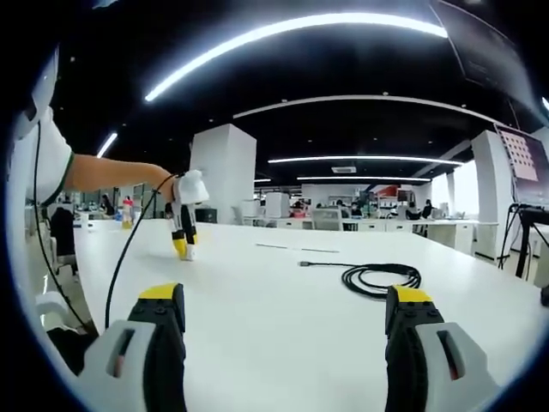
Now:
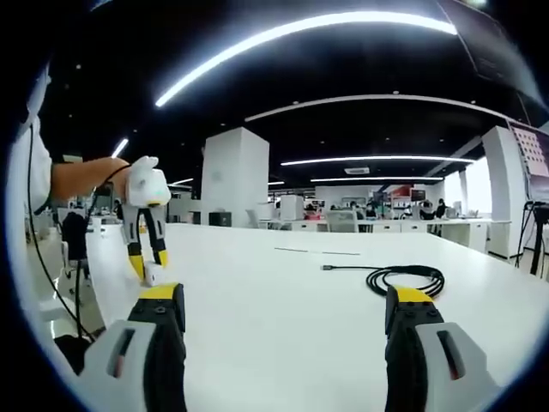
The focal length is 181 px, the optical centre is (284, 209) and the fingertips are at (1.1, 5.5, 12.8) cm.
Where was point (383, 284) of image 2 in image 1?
[358, 282]
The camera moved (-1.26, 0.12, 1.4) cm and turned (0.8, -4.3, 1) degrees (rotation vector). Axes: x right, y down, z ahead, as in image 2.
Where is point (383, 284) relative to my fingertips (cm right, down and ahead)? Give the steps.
Match in image 1: (358, 282)
Lens distortion: too large to triangulate
Depth ≈ 27.1 cm
Right of the camera ≈ 17.8 cm
Down from the camera ≈ 13.6 cm
From the fingertips = (right, down, depth) − fingertips = (17.8, 13.6, 27.1) − (1.1, 5.5, 12.8) = (16.7, 8.1, 14.3) cm
Would closing now pinch that exact spot? no
